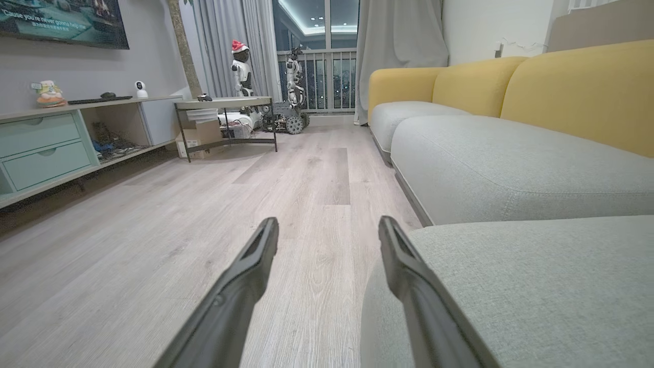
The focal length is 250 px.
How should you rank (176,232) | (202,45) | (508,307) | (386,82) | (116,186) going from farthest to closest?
(202,45) > (386,82) > (116,186) > (176,232) > (508,307)

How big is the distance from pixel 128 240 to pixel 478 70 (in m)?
2.118

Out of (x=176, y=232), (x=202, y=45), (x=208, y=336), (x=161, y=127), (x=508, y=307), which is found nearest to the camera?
(x=208, y=336)

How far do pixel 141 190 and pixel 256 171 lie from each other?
2.264ft

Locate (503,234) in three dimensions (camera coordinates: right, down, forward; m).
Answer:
(0.231, 0.065, 0.331)

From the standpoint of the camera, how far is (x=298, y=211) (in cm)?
117.8

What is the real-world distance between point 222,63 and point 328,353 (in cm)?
343.6

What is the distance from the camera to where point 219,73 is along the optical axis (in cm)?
315.1

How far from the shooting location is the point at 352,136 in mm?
2692

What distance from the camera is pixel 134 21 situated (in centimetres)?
206.4

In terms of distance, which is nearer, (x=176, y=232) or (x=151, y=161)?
(x=176, y=232)

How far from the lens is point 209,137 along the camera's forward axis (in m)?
2.161

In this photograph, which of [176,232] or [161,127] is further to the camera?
[161,127]

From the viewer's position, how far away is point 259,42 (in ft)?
10.523

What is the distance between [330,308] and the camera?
66.5cm

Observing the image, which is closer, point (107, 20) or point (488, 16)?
point (107, 20)

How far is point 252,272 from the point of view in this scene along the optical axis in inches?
3.66

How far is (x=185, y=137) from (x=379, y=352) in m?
2.223

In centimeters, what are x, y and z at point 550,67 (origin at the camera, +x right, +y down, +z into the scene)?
(97.2, -51.1, 107.5)

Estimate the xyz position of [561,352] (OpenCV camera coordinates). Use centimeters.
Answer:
(16.9, 12.0, 17.7)

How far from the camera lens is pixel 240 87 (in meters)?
3.010

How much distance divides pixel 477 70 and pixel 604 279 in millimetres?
1793

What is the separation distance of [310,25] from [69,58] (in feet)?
8.646
